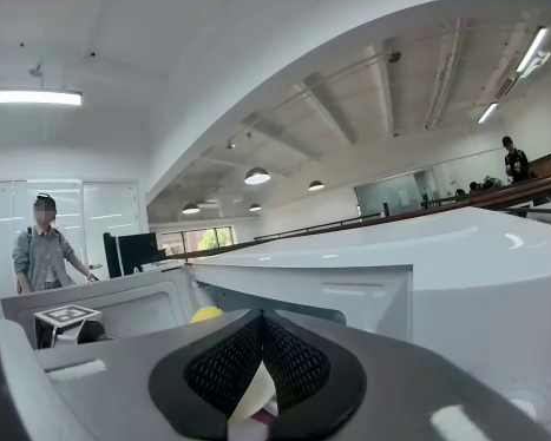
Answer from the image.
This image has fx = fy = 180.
| measured depth of the point at 126,76 | 5.0ft |
| est. distance the point at 176,126 to the point at 139,150 | 4.4ft |
| depth reading for the point at 296,119 | 11.7ft |
| camera-to-point at 176,126 distance | 6.4ft |
| depth at the point at 256,341 | 0.3ft |
| the point at 263,353 compared to the point at 139,150, nearer | The point at 263,353 |
